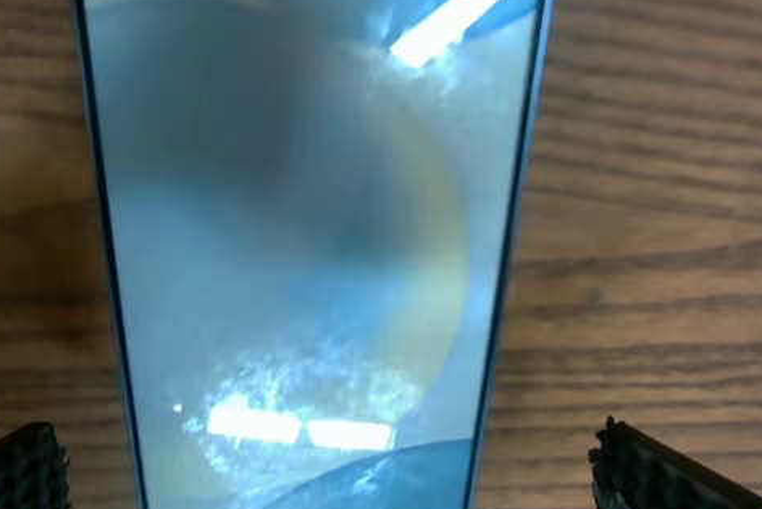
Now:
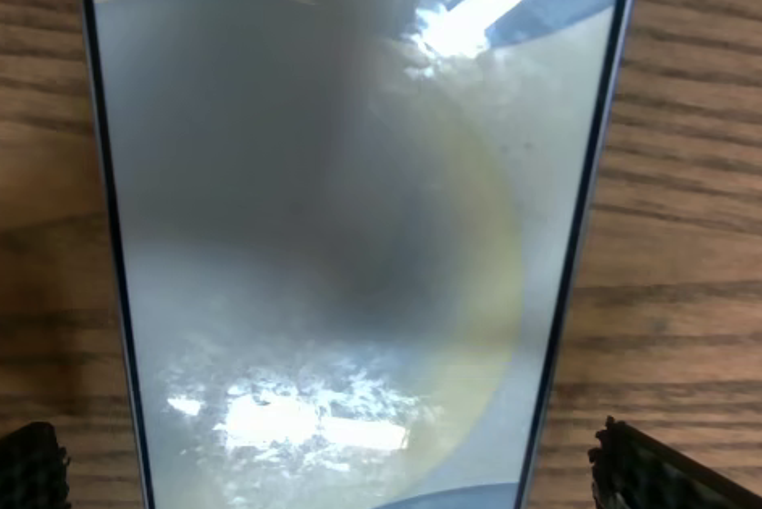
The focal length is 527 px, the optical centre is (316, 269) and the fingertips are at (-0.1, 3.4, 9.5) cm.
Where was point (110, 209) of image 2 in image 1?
[102, 203]
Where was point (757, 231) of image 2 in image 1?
[674, 210]
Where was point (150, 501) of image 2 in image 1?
[139, 467]
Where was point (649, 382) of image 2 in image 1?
[587, 346]
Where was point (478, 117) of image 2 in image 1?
[423, 109]
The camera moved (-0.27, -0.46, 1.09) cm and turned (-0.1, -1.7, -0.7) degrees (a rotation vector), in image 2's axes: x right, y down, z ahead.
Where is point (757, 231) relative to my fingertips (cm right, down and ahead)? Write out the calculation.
Match in image 1: (674, 210)
Lens distortion: small
Without the rotation = (674, 210) rotated by (0.1, 1.7, 0.7) degrees = (698, 212)
Parallax in x = 698 - 757 = -59 px
Pixels from centre = 698 - 316 = 382 px
Depth = (focal length * move right - pixels from centre * move ahead) / parallax = (527 * (-0.27) - 382 * 1.09) / (-59) = (-142.29 - 416.38) / (-59) = -558.67 / (-59) = 9.5 cm
Right of the camera = (x - centre x) * depth / focal length = (757 - 316) * 9.5 / 527 = 7.9 cm
Down from the camera = (y - centre y) * depth / focal length = (231 - 269) * 9.5 / 527 = -0.7 cm
Offset = (right, down, depth) - fingertips = (7.9, -0.7, 9.5) - (-0.1, 3.4, 9.5) = (8.0, -4.1, 0.0) cm
Between the fingers? no
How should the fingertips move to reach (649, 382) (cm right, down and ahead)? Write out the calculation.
Match in image 1: (587, 346)
Lens distortion: small
Without the rotation = (587, 346) rotated by (0.1, 1.7, 0.7) degrees = (606, 350)
Parallax in x = 606 - 649 = -43 px
Pixels from centre = 606 - 316 = 290 px
Depth = (focal length * move right - pixels from centre * move ahead) / parallax = (527 * (-0.27) - 290 * 1.09) / (-43) = (-142.29 - 316.1) / (-43) = -458.39 / (-43) = 10.7 cm
Right of the camera = (x - centre x) * depth / focal length = (649 - 316) * 10.7 / 527 = 6.8 cm
Down from the camera = (y - centre y) * depth / focal length = (382 - 269) * 10.7 / 527 = 2.3 cm
Offset = (right, down, depth) - fingertips = (6.8, 2.3, 10.7) - (-0.1, 3.4, 9.5) = (6.9, -1.1, 1.2) cm
Between the fingers? no
